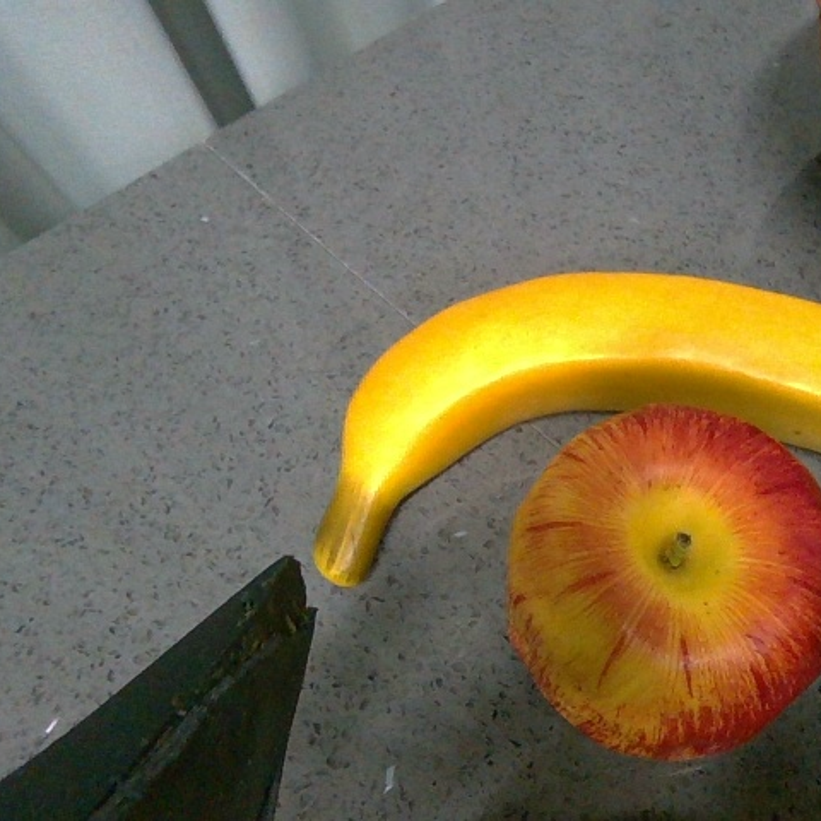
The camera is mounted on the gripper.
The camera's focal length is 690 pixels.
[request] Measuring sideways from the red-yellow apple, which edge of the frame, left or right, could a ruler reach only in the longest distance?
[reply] left
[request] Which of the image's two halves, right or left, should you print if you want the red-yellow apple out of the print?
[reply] left
